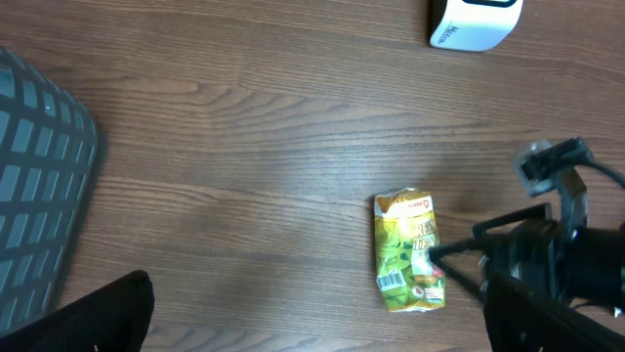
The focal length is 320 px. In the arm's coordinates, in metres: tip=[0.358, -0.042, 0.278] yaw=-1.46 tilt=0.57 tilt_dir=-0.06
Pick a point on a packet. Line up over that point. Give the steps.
Packet: pixel (411, 279)
Spot straight below the gripper: (286, 230)
Gap right in the picture ≈ 0.133 m
Gap up in the picture ≈ -0.047 m
Picture right, in the arm's axes = (cos(yaw), sin(yaw)) = (cos(-1.46), sin(-1.46)) = (0.111, -0.994)
Picture up, in the arm's axes = (-sin(yaw), cos(yaw)) = (0.994, 0.111)
Move = gap right × picture right + gap up × picture up = 0.133 × (0.111, -0.994) + (-0.047) × (0.994, 0.111) = (-0.032, -0.137) m
New position = tip + move = (0.358, -0.042) + (-0.032, -0.137) = (0.326, -0.179) m
Length of the move = √((-0.032)² + (-0.137)²) = 0.141 m
Lined up before moving (within 0.02 m)? 0.141 ≥ 0.02, so no
